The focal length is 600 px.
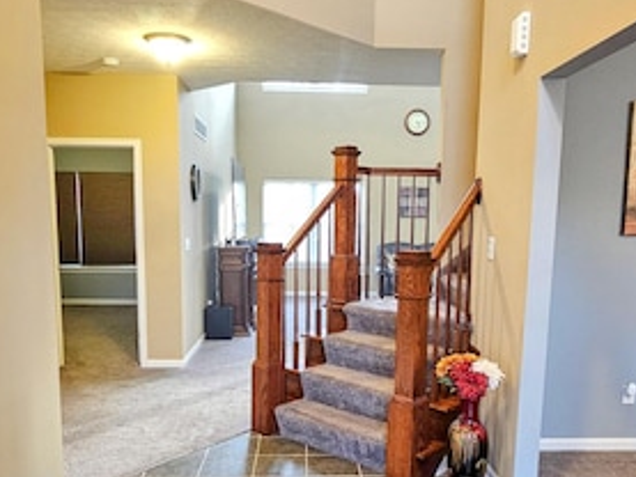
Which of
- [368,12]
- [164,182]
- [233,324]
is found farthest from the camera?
[233,324]

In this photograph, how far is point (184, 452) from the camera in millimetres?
3543

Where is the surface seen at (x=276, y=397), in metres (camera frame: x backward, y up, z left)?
(-3.87, -1.07, 0.27)

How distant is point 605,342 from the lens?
3.59m

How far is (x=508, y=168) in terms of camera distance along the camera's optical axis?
10.0ft

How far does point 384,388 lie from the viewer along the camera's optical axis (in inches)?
140

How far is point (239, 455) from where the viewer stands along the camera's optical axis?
11.5 ft

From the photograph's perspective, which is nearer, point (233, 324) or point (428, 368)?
point (428, 368)

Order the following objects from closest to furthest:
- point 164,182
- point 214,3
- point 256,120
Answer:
point 214,3
point 164,182
point 256,120

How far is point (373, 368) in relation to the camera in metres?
3.84

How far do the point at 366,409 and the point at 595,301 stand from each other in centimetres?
155

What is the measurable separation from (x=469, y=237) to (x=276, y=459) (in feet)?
5.71

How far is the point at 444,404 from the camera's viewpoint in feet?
10.7

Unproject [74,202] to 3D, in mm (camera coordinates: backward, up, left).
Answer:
(-8480, 415, 3298)

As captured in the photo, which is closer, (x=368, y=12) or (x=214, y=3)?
(x=214, y=3)

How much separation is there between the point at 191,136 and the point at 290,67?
1.44m

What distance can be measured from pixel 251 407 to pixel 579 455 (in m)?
2.19

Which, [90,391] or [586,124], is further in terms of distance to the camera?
[90,391]

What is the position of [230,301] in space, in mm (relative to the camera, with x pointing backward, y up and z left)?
(-7330, -816, 1045)

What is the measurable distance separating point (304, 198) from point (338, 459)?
23.6 ft

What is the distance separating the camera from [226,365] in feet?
18.8

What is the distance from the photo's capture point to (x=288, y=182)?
10.2 meters

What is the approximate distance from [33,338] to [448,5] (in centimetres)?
361
